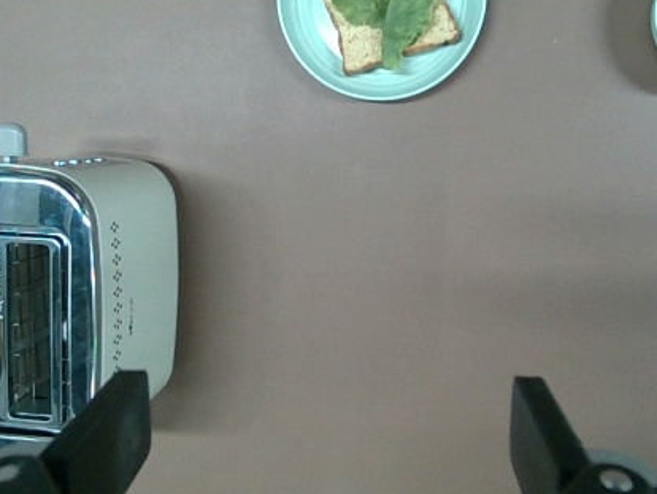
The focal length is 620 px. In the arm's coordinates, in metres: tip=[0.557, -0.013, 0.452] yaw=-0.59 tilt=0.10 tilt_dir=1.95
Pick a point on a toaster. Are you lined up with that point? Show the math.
Toaster: pixel (73, 237)
Going straight down, the gripper lands at: (397, 223)
Error right in the image ~ -0.235 m
Error up in the image ~ 0.012 m (measured parallel to the ground, though from here the point appears below the landing spot)
Image right, in the arm's axes = (cos(yaw), sin(yaw)) = (cos(-0.59), sin(-0.59)) = (0.831, -0.556)
Image up, in the arm's axes = (-sin(yaw), cos(yaw)) = (0.556, 0.831)
Move = error right * image right + error up * image up = -0.235 * (0.831, -0.556) + 0.012 * (0.556, 0.831) = (-0.189, 0.141) m
Goal = tip + move = (0.557, -0.013) + (-0.189, 0.141) = (0.368, 0.128) m
Distance to move = sqrt((-0.189)**2 + 0.141**2) = 0.236 m
Lined up (within 0.02 m)? 0.236 >= 0.02, so no
